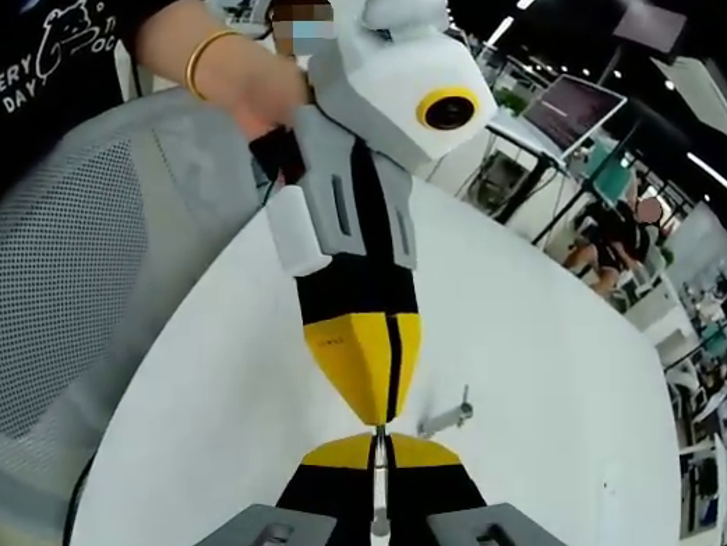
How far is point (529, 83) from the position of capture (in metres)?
3.266

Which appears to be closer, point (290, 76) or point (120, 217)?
point (290, 76)

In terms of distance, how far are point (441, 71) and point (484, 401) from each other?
295 mm

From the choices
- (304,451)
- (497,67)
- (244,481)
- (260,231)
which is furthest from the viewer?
(497,67)

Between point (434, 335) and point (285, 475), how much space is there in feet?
0.676

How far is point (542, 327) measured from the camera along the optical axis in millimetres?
392

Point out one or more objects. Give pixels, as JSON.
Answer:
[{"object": "thin cotter pin", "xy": [381, 490]}, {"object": "grey mesh chair", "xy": [56, 296]}]

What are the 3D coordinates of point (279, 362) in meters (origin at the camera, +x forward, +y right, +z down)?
(0.231, -0.070, 0.073)

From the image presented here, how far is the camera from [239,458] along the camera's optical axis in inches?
6.62

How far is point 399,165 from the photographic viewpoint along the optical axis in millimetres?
154

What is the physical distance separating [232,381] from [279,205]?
0.553 ft

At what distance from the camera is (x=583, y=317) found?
1.554 ft

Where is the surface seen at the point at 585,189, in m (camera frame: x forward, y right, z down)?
(1.350, 1.311, -0.540)

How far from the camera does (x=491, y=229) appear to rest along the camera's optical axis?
0.526 m

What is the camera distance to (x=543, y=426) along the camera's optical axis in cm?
27.3

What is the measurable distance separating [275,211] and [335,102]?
0.049 meters

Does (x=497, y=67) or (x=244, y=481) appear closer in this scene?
(x=244, y=481)

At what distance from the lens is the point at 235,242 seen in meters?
0.296
